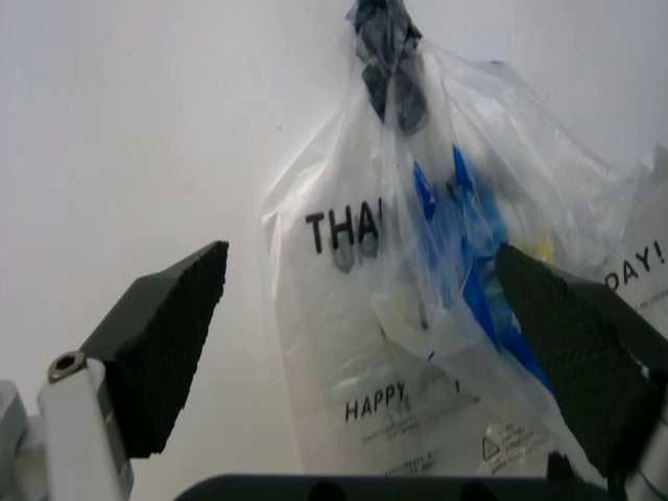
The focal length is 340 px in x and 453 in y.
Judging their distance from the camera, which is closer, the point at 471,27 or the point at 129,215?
the point at 129,215

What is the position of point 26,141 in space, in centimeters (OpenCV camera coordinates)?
(-25.6, -7.0, 28.1)

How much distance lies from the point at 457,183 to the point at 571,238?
0.13 meters

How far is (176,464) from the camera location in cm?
33.1

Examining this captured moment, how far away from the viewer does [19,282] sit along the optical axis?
285 millimetres

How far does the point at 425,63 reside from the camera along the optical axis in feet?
1.17

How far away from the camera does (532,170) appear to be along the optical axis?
14.02 inches

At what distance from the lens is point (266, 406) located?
35.3 cm

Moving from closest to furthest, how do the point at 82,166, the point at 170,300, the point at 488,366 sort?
the point at 170,300
the point at 82,166
the point at 488,366

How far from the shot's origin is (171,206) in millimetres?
316

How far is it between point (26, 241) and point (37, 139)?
2.56 inches

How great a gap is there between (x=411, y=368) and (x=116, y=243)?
297 mm

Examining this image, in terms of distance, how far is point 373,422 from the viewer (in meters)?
0.34

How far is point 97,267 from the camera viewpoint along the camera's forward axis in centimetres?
30.1

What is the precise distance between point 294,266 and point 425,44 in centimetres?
24.1

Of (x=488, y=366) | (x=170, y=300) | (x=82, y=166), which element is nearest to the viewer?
(x=170, y=300)

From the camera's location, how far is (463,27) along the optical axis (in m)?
0.40

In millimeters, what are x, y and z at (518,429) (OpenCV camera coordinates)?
(198, 142, 365)

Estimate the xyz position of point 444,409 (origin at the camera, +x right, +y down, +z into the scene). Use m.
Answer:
(0.116, 0.123, 0.359)

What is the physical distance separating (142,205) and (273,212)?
0.12 metres

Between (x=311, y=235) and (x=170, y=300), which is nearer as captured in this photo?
(x=170, y=300)

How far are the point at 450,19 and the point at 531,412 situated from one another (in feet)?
1.12
